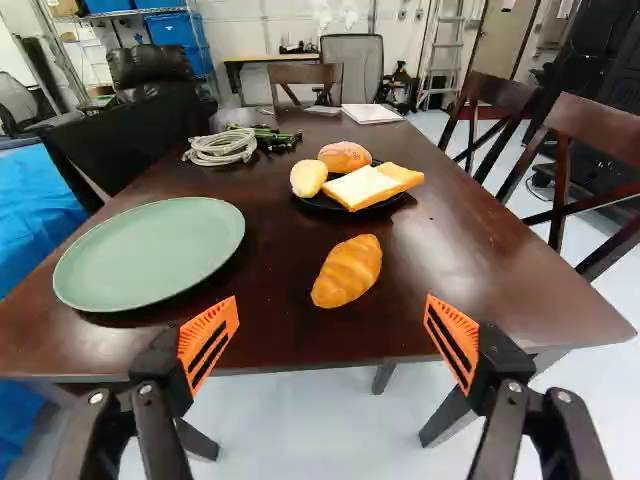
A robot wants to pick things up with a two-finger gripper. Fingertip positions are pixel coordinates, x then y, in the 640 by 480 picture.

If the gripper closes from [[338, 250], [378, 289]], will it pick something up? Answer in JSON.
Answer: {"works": true}

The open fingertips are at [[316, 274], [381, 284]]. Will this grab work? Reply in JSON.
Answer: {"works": true}

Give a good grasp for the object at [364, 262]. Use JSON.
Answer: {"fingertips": [[318, 271], [386, 270]]}

